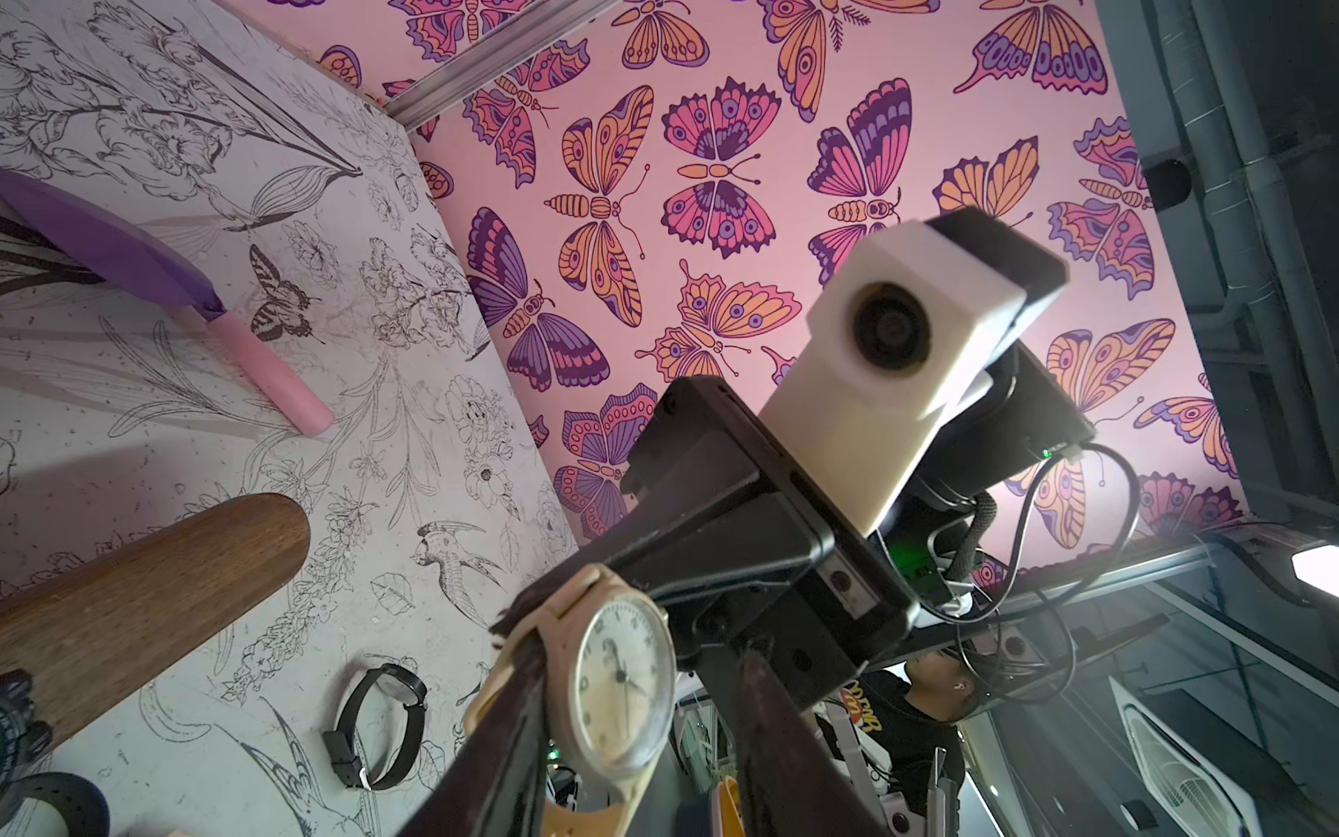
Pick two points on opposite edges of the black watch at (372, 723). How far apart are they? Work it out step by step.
Physical size ≈ 6.6 cm
Opposite edges: (344, 704), (416, 755)
Size in the image = sqrt((416 - 344)^2 + (755 - 704)^2) = 88 px
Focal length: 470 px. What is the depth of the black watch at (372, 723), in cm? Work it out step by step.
Depth = focal length * physical size / size in the image = 470 * 6.6 / 88 = 35.2 cm
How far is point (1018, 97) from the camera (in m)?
0.630
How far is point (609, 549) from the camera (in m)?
0.121
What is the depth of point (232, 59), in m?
0.455
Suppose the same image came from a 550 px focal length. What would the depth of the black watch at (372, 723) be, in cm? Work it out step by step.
Depth = focal length * physical size / size in the image = 550 * 6.6 / 88 = 41.2 cm
